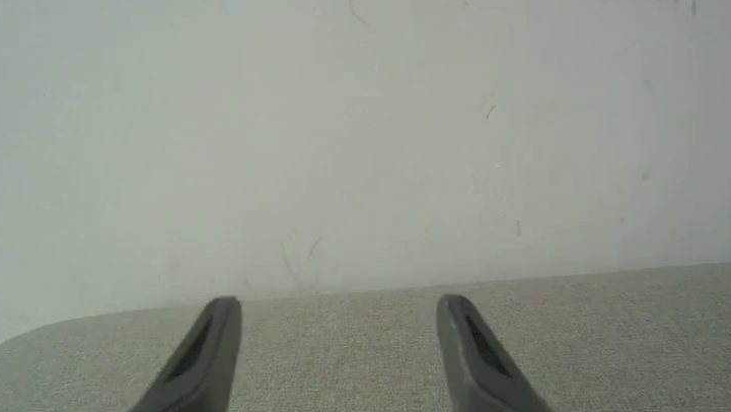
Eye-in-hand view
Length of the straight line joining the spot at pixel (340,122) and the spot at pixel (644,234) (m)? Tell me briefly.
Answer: approx 0.33 m
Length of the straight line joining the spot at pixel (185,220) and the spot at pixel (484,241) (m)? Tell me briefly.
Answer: approx 0.32 m
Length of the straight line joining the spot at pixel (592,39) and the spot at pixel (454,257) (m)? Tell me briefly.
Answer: approx 0.25 m
